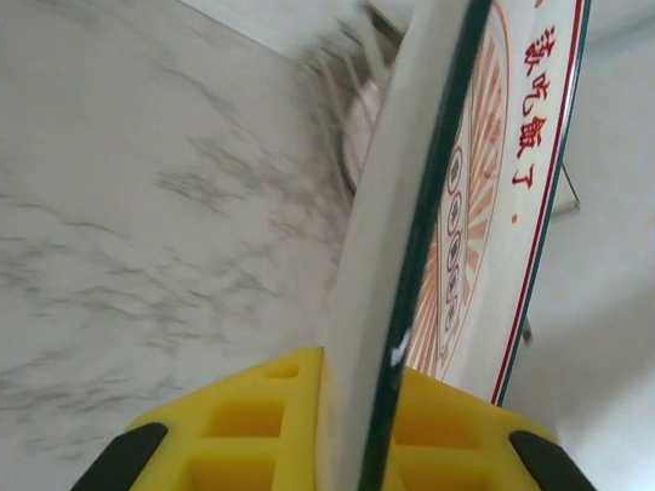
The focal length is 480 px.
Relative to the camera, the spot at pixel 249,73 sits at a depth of 45.4 cm.
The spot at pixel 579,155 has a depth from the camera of 73.1 cm.
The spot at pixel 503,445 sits 6.2 cm from the camera.
